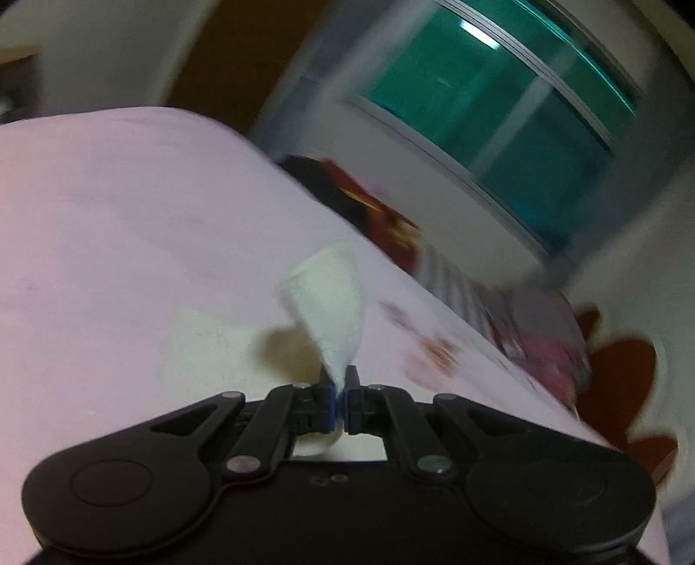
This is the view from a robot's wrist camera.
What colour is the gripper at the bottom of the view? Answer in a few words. Mostly black
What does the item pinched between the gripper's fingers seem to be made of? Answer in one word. Fabric
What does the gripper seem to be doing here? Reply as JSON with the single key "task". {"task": "picking up or handling a pale cloth on a bed"}
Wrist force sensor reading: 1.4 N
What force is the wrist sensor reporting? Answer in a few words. 1.4 N
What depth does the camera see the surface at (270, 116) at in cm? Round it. 150
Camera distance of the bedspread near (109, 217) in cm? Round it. 21
